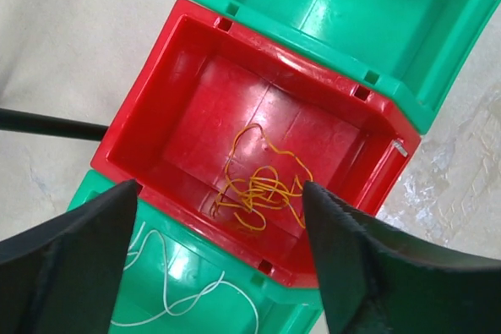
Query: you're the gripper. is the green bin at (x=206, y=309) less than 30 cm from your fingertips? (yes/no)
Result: Yes.
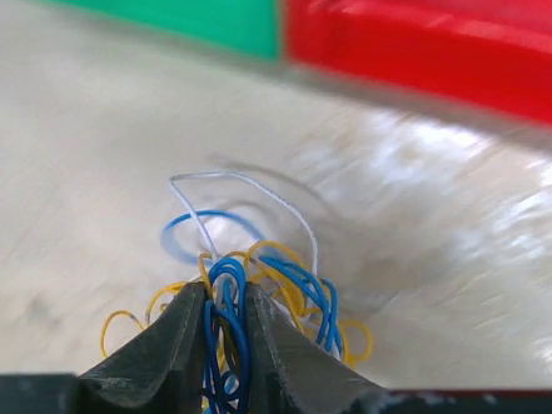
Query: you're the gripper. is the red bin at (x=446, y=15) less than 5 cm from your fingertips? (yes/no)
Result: No.
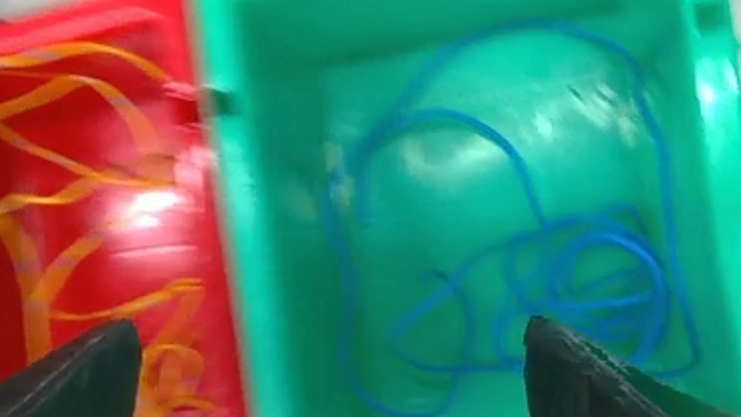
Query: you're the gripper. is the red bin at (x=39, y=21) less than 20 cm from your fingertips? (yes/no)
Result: Yes.
